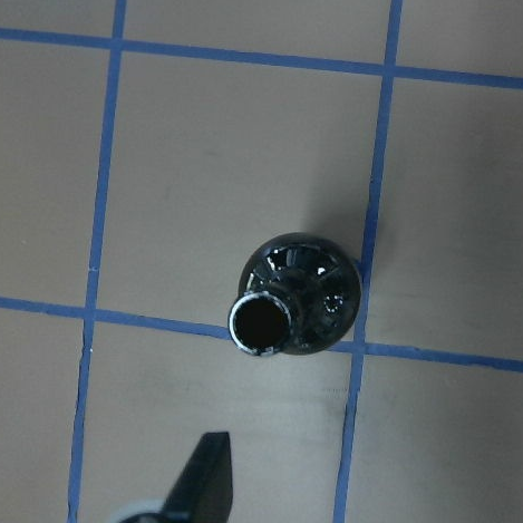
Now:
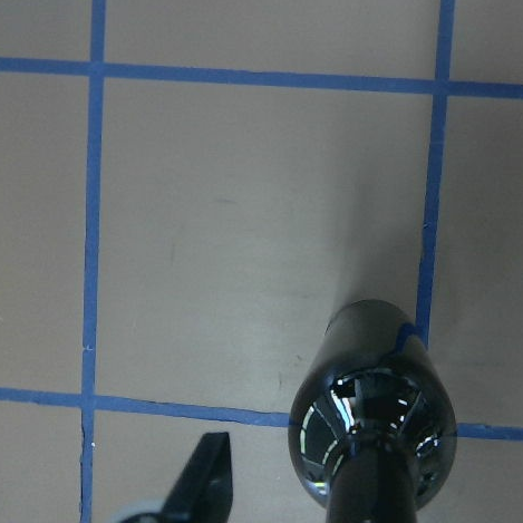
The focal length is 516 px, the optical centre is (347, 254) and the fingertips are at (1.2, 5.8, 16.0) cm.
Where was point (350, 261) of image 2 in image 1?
[310, 207]
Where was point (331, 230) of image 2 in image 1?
[296, 180]
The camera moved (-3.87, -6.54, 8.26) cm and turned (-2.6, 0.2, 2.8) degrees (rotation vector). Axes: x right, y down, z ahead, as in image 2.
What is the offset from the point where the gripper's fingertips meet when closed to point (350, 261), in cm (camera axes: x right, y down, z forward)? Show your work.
In image 1: (310, 207)
Lens distortion: small
Without the rotation = (310, 207) rotated by (2.6, -0.2, -2.8) degrees = (305, 185)
Shift in y = 185 − 261 = -76 px
Pixels from centre = 185 − 254 = -69 px
Depth = (focal length × move down − pixels from centre × move ahead) / shift = (516 × (-6.54) − (-69) × 8.26) / (-76) = (-3374.64 − (-569.94)) / (-76) = -2804.7 / (-76) = 36.9 cm
Right of the camera = (x − centre x) × depth / focal length = (350 − 347) × 36.9 / 516 = 0.2 cm
Down from the camera = (y − centre y) × depth / focal length = (261 − 254) × 36.9 / 516 = 0.5 cm
From the fingertips = (right, down, depth) − fingertips = (0.2, 0.5, 36.9) − (1.2, 5.8, 16.0) = (-1.0, -5.3, 20.9) cm
Would closing now pinch that exact spot? no
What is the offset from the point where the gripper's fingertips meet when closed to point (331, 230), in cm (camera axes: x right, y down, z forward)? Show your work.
In image 1: (296, 180)
Lens distortion: small
Without the rotation = (296, 180) rotated by (2.6, -0.2, -2.8) degrees = (290, 159)
Shift in y = 159 − 230 = -71 px
Pixels from centre = 159 − 254 = -95 px
Depth = (focal length × move down − pixels from centre × move ahead) / shift = (516 × (-6.54) − (-95) × 8.26) / (-71) = (-3374.64 − (-784.7)) / (-71) = -2589.94 / (-71) = 36.5 cm
Right of the camera = (x − centre x) × depth / focal length = (331 − 347) × 36.5 / 516 = -1.1 cm
Down from the camera = (y − centre y) × depth / focal length = (230 − 254) × 36.5 / 516 = -1.7 cm
From the fingertips = (right, down, depth) − fingertips = (-1.1, -1.7, 36.5) − (1.2, 5.8, 16.0) = (-2.3, -7.5, 20.5) cm
Would closing now pinch that exact spot? no
